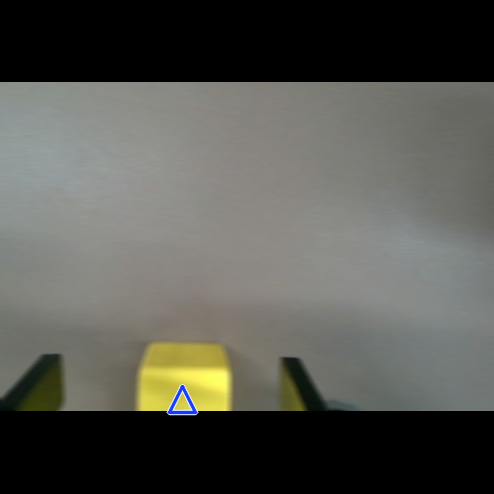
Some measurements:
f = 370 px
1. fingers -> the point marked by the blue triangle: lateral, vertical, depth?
Right 0.1 in / down 1.2 in / forward 1.0 in.
